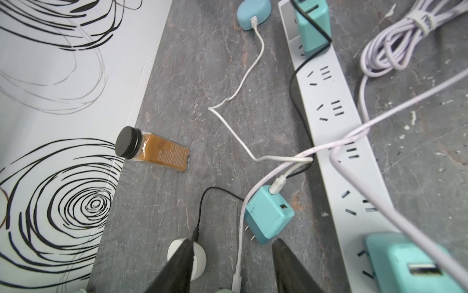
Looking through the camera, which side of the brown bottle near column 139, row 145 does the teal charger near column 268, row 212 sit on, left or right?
Right.
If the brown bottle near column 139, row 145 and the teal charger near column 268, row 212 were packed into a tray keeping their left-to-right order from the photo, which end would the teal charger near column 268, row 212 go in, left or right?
Right.
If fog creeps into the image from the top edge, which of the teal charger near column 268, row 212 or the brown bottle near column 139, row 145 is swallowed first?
The brown bottle.
